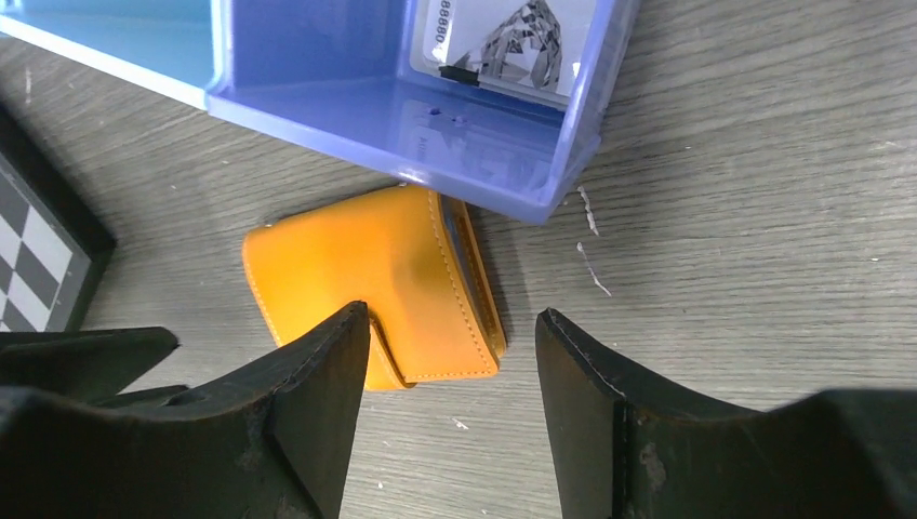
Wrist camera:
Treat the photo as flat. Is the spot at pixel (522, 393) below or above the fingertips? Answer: Below.
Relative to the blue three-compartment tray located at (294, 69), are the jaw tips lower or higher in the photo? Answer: Lower.
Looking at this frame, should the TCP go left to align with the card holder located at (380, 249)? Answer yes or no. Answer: Yes.
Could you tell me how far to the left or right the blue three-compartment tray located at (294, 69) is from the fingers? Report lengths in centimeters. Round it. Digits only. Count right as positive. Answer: -4
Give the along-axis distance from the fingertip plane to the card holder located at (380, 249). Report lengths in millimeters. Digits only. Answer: 26
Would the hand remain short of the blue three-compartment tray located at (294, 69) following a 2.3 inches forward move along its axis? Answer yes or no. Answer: No.
